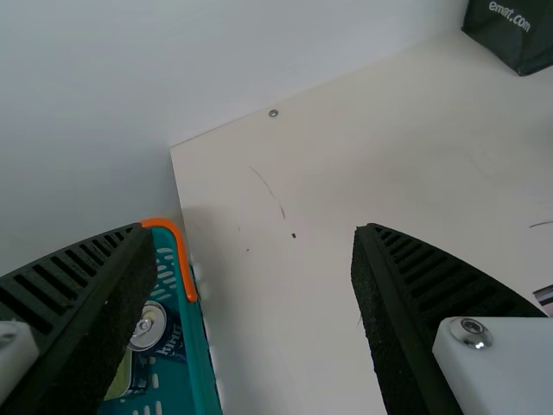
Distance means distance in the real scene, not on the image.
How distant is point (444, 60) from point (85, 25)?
465 millimetres

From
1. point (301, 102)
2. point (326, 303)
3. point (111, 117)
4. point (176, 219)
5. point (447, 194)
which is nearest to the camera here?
point (326, 303)

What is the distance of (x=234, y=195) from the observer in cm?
44.9

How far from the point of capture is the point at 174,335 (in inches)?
14.85

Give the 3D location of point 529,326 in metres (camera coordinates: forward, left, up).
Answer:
(0.067, -0.051, -0.025)

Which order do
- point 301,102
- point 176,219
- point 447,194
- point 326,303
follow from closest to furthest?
point 326,303
point 447,194
point 301,102
point 176,219

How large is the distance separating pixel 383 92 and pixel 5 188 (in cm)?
55.9

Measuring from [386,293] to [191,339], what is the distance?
0.862ft

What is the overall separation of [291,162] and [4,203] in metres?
0.434

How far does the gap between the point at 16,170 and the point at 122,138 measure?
149 mm

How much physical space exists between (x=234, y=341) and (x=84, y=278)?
0.297 meters

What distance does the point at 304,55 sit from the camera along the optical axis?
1.536 feet

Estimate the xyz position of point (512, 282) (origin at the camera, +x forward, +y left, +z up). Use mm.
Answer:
(322, -228, -77)

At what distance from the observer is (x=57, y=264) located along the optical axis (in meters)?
0.092

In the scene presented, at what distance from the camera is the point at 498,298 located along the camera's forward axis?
80 mm

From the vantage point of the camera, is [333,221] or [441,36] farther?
[441,36]

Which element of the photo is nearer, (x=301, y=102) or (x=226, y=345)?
(x=226, y=345)

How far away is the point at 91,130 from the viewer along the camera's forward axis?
1.490ft

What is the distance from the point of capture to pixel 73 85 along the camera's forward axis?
401 mm

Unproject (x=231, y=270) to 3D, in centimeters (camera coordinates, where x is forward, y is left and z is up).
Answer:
(39.8, 5.3, -8.0)

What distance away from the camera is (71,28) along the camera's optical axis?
0.355 meters

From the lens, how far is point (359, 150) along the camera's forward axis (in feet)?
1.442

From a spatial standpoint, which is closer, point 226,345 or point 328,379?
point 328,379
